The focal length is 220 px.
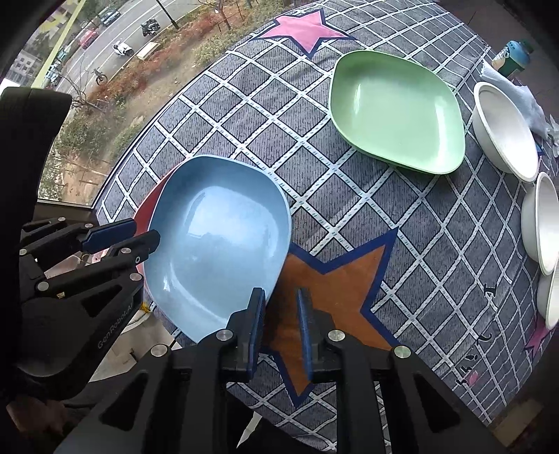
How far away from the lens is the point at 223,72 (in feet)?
0.618

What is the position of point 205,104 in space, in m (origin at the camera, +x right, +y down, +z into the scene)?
(-0.082, -0.146, 0.190)

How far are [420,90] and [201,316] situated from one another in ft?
1.065

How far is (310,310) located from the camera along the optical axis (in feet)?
0.320

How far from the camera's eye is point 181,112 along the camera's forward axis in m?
0.191

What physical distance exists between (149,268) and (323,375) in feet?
0.541

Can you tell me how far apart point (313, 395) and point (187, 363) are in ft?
0.585

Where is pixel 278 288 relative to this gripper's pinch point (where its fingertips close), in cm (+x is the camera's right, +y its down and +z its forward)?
(-0.4, 0.7, 5.6)

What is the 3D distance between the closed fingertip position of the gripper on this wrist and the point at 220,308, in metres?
0.061

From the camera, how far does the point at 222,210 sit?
0.165m

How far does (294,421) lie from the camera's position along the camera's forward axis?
18.1cm

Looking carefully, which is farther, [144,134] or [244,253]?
[144,134]

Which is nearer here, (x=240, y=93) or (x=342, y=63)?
(x=342, y=63)

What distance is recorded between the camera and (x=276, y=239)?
0.509 feet

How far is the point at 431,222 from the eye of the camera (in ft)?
0.542

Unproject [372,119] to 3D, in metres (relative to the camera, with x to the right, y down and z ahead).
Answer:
(0.089, -0.117, 0.174)

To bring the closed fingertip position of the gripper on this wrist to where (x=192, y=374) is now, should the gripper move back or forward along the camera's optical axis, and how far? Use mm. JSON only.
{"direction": "back", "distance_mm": 74}

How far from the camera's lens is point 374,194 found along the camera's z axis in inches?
6.89

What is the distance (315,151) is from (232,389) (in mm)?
259

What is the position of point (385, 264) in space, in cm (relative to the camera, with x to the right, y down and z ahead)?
(9.1, 2.2, 17.4)

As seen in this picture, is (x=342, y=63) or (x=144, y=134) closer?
(x=342, y=63)

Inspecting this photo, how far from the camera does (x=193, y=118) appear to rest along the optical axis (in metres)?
0.191

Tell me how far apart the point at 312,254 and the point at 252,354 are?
0.120m

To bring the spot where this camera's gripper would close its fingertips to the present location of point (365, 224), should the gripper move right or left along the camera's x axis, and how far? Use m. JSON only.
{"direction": "right", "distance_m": 0.070}

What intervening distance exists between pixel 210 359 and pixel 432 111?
0.282 metres
